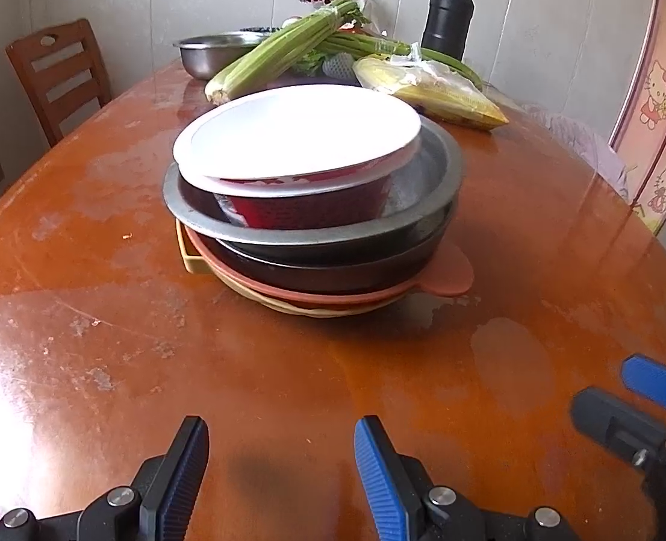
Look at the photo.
- Tell me how far it is between the orange plate seen at (454, 279) and the red bowl seen at (309, 208).
- 7.9 cm
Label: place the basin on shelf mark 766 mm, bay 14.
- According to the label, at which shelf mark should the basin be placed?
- The basin should be placed at shelf mark 766 mm.
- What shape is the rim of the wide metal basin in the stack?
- Round
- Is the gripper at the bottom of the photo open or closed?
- The gripper is open, with a gap between its two fingers.
- Work out how far the orange plate seen at (454, 279) is from the camera's viewpoint.
- 16.7 cm
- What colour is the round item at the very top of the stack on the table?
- The round item at the top of the stack is white.
- Is the table seen at (107, 379) or is the surface at (391, 353) the farther one from the camera?
- The surface at (391, 353)
